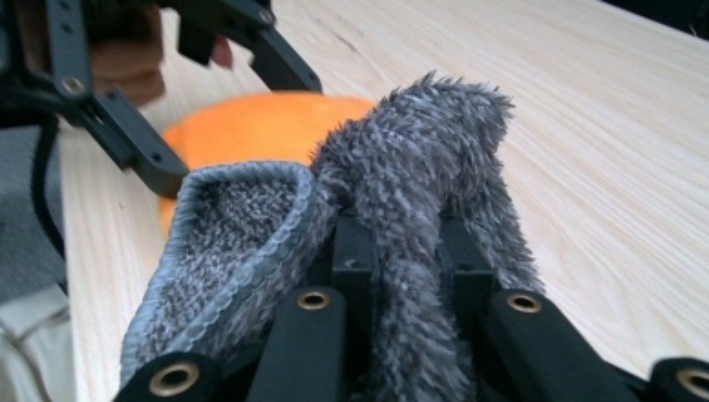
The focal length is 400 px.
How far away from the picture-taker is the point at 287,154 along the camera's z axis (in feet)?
0.407

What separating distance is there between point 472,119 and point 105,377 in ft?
0.605

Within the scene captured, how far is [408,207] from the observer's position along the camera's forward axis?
0.082 metres

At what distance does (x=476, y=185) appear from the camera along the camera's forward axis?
3.68 inches

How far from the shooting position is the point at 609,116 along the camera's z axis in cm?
31.6

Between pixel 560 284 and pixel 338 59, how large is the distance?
0.917 feet

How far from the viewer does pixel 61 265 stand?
1055 mm

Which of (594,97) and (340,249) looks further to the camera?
(594,97)

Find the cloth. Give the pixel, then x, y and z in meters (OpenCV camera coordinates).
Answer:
(417, 145), at (0.014, -0.012, 0.087)

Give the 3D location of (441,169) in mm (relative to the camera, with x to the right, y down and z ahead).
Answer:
(19, -7, 88)

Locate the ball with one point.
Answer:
[262, 126]

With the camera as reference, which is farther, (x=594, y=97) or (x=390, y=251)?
(x=594, y=97)

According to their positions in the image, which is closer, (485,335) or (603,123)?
(485,335)

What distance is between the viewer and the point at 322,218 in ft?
0.298

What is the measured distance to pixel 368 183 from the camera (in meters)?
0.086

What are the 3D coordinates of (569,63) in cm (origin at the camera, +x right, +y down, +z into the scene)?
(20.6, -13.2, 38.0)

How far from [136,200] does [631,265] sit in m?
0.292

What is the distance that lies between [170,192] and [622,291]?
219 mm

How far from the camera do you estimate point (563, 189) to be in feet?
0.841
